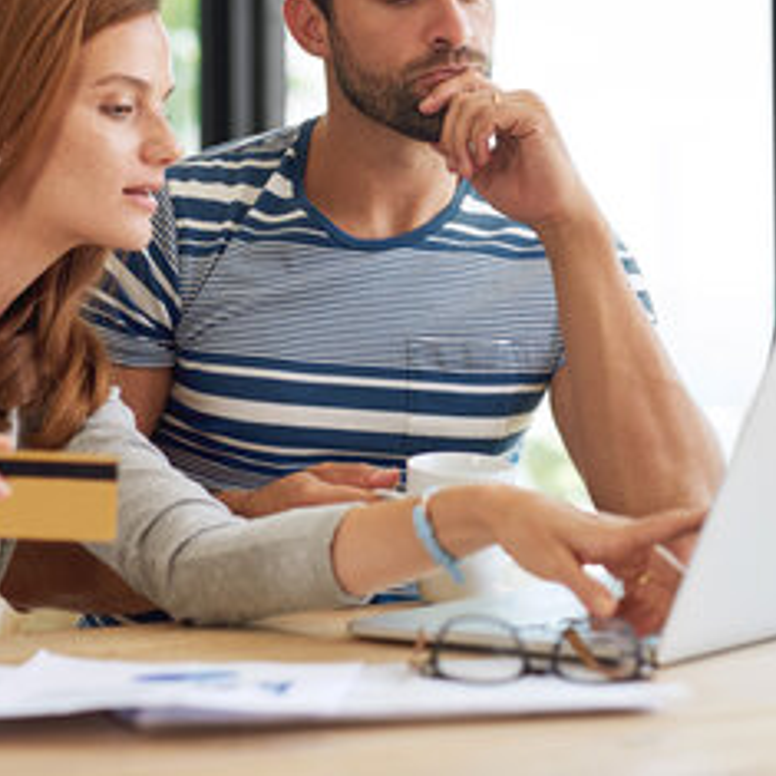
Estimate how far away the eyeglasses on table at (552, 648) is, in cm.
123.7
